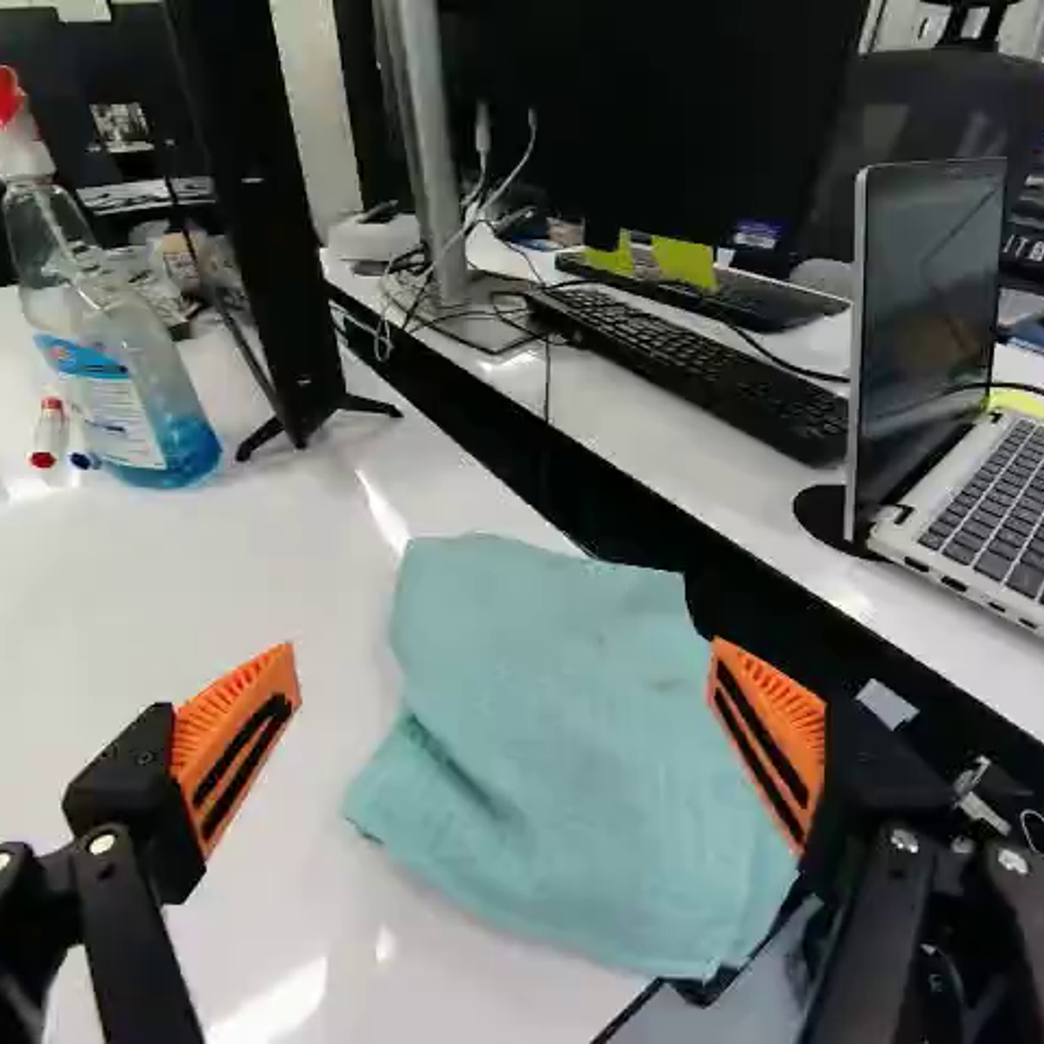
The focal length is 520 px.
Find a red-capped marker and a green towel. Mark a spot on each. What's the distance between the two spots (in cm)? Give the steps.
Red-capped marker: at (51, 431), depth ≈ 47.1 cm
Green towel: at (573, 751), depth ≈ 22.3 cm
Offset across the image ≈ 48.1 cm
Depth offset = 47.1 - 22.3 = 24.8 cm
Distance = √(offset across the image² + depth offset²) = √(48.1² + 24.8²) = 54.1 cm
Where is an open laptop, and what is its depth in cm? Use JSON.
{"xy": [1032, 510], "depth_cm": 36.6}
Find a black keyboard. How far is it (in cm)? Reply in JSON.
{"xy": [707, 357], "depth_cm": 54.5}
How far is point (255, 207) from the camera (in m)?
0.303
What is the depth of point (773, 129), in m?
0.400
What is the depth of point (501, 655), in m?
0.261
